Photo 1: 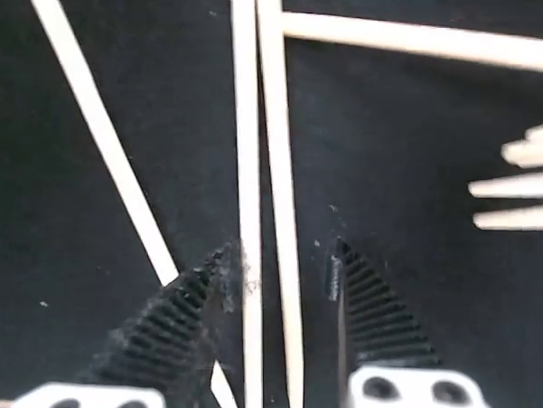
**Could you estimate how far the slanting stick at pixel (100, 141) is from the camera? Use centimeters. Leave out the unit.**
12.3

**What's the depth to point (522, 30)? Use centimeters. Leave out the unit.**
11.7

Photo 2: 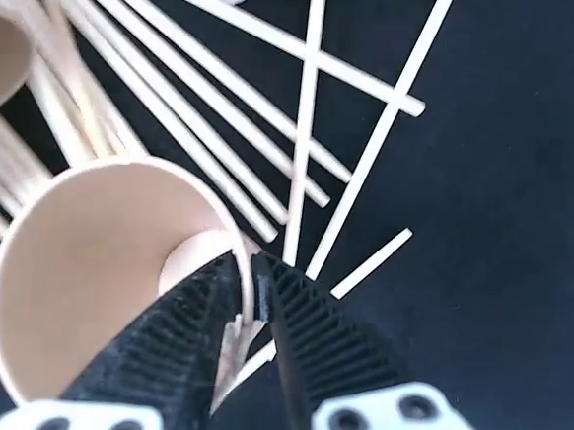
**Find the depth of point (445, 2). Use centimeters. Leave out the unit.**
20.1

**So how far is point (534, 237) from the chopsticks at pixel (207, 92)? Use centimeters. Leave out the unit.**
17.8

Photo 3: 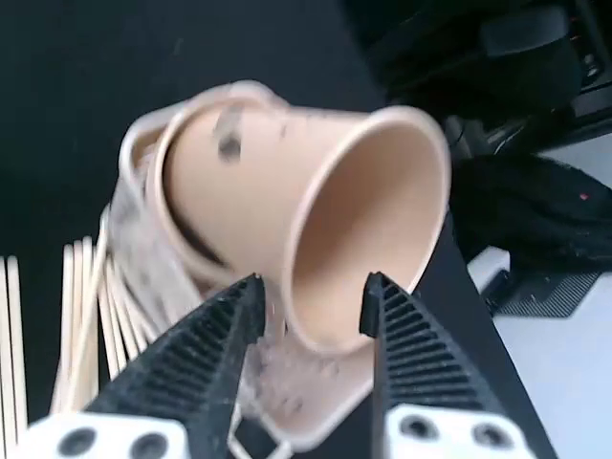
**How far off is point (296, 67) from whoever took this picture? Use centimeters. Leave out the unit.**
40.2

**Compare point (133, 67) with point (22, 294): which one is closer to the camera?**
point (22, 294)

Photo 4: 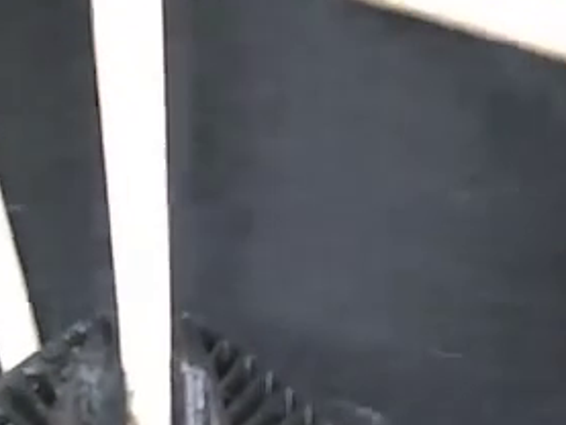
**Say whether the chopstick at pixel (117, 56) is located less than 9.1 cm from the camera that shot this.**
No.

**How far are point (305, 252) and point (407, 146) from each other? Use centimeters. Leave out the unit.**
2.1

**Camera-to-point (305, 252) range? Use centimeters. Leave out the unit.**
13.8

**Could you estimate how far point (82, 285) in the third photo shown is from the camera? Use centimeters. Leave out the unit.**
29.3

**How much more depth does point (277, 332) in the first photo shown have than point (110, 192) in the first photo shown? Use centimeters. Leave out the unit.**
2.2

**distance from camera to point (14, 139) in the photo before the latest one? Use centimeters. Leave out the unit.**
29.1

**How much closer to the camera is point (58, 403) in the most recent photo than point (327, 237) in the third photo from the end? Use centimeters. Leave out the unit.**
10.3

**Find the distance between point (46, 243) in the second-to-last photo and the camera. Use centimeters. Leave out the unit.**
29.0

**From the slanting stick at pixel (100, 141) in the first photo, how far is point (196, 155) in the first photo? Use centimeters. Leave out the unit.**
2.8

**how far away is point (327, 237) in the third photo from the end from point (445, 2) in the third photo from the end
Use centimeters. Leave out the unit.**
11.8

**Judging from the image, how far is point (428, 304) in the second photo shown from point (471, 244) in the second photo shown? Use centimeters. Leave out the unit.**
3.8

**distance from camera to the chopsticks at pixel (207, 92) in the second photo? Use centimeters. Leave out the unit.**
19.3

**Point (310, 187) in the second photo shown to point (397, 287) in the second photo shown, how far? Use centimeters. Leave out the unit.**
7.1

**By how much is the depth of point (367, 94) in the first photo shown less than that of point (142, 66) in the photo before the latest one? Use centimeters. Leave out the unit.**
21.4

